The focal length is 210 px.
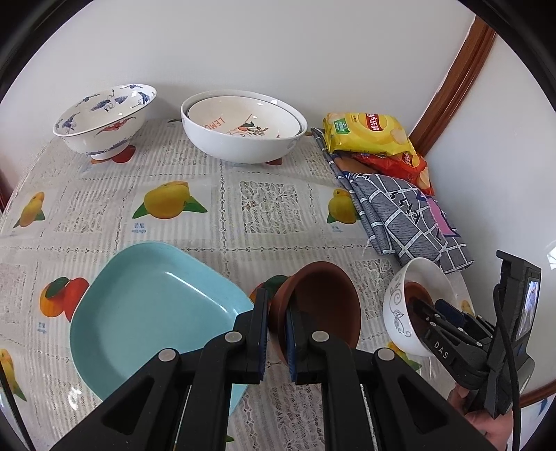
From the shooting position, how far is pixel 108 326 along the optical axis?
0.429ft

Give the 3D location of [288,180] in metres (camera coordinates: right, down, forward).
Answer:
(0.020, -0.087, 0.296)

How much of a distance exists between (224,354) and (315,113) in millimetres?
495

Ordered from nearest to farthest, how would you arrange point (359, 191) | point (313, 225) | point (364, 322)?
1. point (364, 322)
2. point (313, 225)
3. point (359, 191)

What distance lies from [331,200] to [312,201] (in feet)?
0.11

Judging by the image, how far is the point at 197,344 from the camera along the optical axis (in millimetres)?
155

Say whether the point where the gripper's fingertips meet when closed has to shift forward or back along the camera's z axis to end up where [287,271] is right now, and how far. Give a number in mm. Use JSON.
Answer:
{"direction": "forward", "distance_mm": 97}

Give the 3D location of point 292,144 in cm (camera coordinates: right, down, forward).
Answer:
(2.4, -13.2, 26.7)

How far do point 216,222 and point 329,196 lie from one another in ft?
0.56

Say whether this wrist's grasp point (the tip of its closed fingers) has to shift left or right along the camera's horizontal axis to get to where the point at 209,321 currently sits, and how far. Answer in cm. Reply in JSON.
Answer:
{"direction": "left", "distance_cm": 5.4}

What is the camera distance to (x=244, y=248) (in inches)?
9.01

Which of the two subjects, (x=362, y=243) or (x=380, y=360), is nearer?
(x=380, y=360)

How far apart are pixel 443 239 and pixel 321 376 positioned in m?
0.40

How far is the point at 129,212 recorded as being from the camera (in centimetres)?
20.5

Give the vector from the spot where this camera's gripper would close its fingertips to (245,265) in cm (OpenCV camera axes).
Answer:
(-3.0, -1.0, 8.7)

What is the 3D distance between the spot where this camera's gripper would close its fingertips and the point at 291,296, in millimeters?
28

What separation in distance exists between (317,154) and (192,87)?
0.913ft

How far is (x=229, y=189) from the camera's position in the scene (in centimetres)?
25.9

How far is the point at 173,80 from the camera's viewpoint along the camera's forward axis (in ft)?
0.92

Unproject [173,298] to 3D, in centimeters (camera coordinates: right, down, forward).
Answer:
(-8.7, 4.9, 16.5)

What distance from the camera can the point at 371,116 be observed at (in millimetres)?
345

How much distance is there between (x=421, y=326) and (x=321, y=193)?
0.22 m

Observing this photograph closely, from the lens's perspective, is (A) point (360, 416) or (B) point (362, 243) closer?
(A) point (360, 416)

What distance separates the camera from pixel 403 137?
32.4 cm

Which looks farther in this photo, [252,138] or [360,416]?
[252,138]

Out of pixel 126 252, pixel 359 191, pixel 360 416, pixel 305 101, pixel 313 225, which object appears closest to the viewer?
pixel 360 416

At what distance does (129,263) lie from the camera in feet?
0.50
